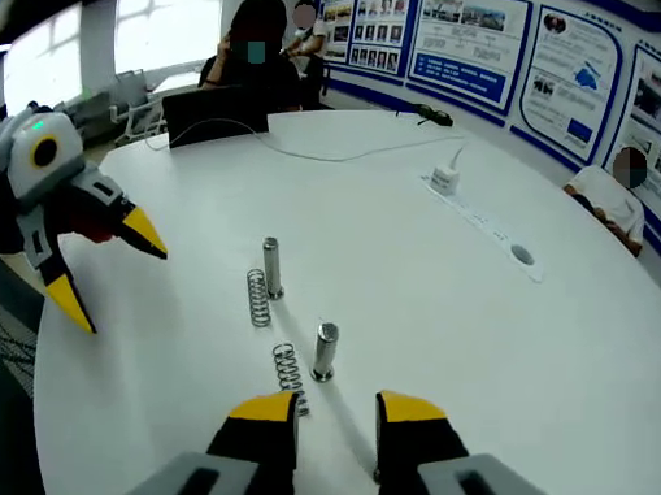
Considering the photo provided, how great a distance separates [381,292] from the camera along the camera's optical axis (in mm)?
245

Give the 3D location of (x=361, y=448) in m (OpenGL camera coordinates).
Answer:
(0.019, -0.128, -0.140)

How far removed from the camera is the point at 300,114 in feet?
2.32

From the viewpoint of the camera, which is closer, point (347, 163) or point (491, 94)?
point (347, 163)

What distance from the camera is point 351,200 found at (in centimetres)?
36.3

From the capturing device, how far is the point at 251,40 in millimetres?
679

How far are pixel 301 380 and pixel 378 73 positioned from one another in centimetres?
335.9

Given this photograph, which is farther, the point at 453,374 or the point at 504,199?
the point at 504,199

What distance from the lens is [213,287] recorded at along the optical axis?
230 millimetres

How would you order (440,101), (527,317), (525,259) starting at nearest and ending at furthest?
(527,317), (525,259), (440,101)

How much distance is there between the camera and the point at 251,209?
328 mm

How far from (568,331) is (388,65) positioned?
3158 millimetres

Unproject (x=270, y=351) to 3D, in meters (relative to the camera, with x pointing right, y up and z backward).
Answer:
(-0.045, -0.077, -0.190)

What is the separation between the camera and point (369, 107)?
307.2 cm

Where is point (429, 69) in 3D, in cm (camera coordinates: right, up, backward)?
(92.0, 172.4, -209.6)

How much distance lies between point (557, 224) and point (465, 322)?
415 millimetres

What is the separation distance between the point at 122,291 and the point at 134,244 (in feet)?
0.24

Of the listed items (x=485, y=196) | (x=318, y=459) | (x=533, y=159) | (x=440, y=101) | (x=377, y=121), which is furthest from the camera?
(x=440, y=101)

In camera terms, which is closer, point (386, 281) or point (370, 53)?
point (386, 281)

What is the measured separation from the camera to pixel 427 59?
2.05 m

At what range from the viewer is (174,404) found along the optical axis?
145 mm

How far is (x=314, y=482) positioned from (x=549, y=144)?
219.2 centimetres

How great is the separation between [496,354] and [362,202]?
249 millimetres
